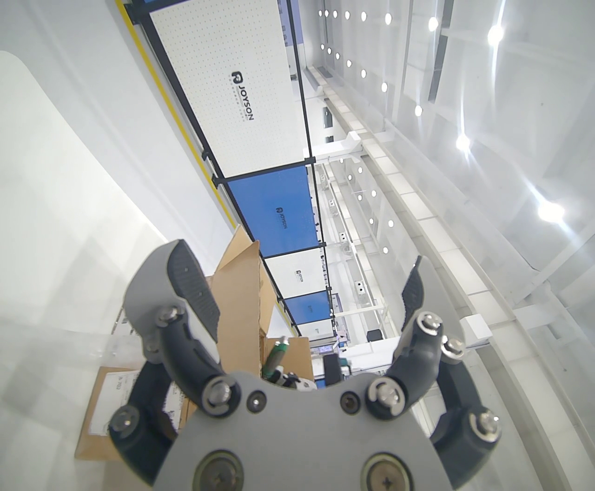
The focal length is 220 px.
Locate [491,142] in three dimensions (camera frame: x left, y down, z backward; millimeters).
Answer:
(-3472, -1920, -3907)

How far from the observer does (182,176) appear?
178.4cm

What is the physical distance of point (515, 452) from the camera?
11.931 ft

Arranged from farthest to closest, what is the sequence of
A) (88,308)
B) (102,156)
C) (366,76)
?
(366,76) → (102,156) → (88,308)

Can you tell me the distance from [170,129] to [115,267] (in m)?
1.826

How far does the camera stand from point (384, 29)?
18.015ft

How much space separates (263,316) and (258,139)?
6.720ft

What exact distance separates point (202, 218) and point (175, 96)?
1.080 metres

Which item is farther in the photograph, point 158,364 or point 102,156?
point 102,156

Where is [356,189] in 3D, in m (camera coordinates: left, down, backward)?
(-1.949, -2.065, -8.124)

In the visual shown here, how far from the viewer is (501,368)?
400.1 centimetres

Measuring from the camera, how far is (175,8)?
4.718 ft

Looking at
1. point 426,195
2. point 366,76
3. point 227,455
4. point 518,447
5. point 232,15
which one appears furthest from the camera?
point 366,76

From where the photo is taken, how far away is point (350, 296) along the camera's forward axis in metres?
7.121

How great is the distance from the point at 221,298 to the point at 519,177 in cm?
516.8

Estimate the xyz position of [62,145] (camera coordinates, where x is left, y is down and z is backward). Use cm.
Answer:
(35.8, -14.9, -30.3)

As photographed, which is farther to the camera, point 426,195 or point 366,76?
point 366,76

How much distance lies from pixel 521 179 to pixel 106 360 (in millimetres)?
5317

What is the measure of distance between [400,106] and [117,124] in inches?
267.36

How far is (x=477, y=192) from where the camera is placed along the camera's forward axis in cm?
447.6

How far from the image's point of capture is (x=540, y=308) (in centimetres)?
385.0

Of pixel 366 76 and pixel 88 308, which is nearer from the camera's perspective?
pixel 88 308

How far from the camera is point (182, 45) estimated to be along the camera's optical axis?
1600 mm
